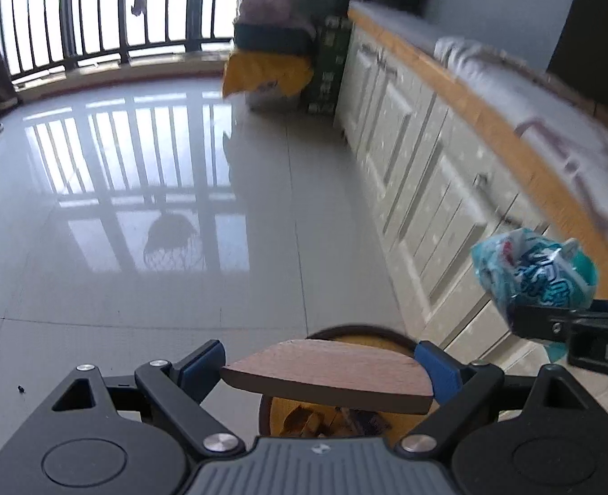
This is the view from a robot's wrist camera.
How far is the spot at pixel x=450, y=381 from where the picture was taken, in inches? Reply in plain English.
The spot at pixel x=450, y=381 appears at a camera distance of 4.1 inches.
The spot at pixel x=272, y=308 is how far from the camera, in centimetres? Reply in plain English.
The distance from the camera to the spot at pixel x=272, y=308 is 73.1 centimetres.
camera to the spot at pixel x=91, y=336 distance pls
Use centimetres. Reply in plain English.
The spot at pixel x=91, y=336 appears at a camera distance of 62.2 centimetres.
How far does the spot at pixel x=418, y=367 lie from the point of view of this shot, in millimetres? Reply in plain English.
From where the picture was taken, the spot at pixel x=418, y=367 is about 125 millimetres away.
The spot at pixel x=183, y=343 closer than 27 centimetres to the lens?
Nope
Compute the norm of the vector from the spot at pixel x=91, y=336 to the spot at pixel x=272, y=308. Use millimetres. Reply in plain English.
The real-world distance between the spot at pixel x=91, y=336 and the spot at pixel x=272, y=308 is approximately 426 millimetres.
